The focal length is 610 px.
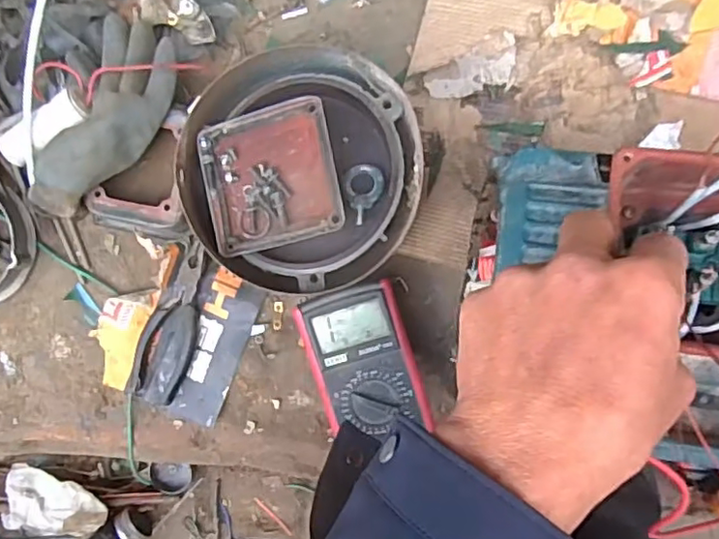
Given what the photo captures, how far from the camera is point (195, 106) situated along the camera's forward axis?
1.627ft

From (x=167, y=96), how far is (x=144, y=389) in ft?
0.916

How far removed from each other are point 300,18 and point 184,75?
0.123 meters

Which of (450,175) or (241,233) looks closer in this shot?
(241,233)

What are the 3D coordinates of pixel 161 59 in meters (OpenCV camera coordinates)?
(-0.176, -0.182, 0.532)

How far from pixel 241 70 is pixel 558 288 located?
350 millimetres

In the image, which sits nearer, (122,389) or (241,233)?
(241,233)

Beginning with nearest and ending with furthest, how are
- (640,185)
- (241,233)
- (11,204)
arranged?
(640,185) → (241,233) → (11,204)

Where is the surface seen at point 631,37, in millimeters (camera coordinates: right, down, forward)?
(226, -194, 574)

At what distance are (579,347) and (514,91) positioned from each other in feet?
1.269

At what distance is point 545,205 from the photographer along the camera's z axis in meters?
0.395

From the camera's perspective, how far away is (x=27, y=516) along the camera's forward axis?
70.9 cm

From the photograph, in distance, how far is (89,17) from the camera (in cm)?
58.6

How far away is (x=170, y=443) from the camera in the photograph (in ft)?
1.999

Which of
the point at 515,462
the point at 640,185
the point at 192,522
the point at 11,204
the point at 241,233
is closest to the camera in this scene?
the point at 515,462

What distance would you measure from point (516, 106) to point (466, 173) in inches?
2.80

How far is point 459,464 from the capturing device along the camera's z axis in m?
0.234

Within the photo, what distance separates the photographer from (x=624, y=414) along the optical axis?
9.13 inches

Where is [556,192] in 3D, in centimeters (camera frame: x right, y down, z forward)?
(11.9, -4.6, 40.1)

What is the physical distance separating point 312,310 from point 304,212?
0.289ft

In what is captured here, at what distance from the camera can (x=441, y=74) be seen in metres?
0.575

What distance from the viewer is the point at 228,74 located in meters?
0.502
